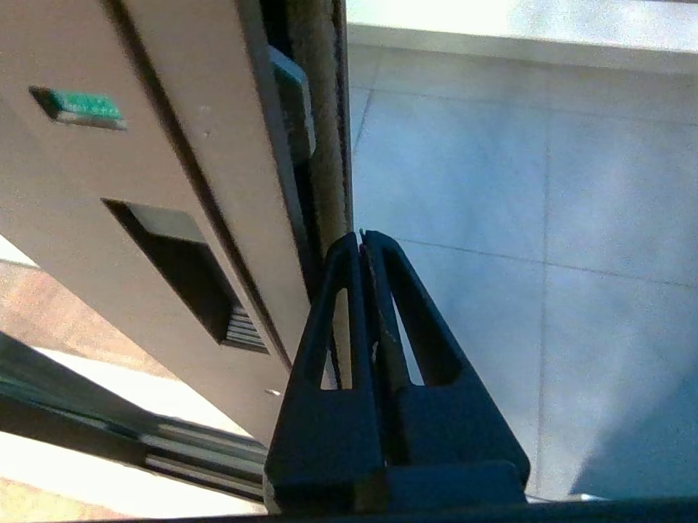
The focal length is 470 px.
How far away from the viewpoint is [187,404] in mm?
1082

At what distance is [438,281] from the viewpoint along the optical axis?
1.287m

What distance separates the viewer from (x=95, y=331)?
1181 mm

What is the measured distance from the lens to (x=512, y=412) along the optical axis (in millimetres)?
1120

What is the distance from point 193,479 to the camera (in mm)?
1057

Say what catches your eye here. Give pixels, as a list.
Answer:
- floor track (73,407)
